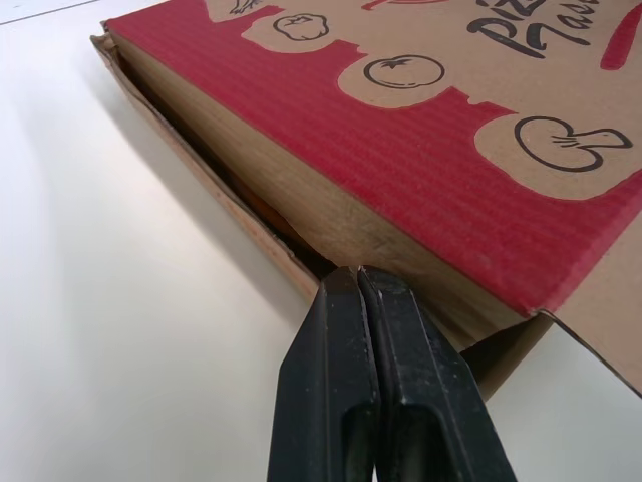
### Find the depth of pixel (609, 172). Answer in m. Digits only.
0.090

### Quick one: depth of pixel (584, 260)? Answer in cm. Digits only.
7.5

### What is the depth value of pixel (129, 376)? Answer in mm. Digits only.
131

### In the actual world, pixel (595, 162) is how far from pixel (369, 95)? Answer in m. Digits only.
0.060

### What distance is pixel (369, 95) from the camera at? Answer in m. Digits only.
0.113

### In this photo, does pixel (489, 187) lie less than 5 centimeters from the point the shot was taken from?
no

